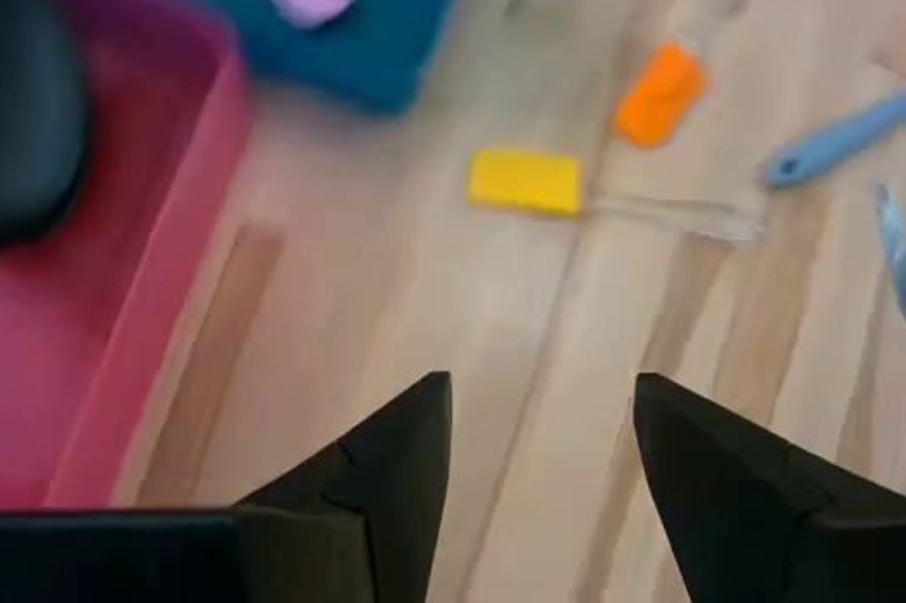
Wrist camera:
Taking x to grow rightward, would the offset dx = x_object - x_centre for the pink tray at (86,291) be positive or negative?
Negative
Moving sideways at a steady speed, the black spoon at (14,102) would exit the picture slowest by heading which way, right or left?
Right
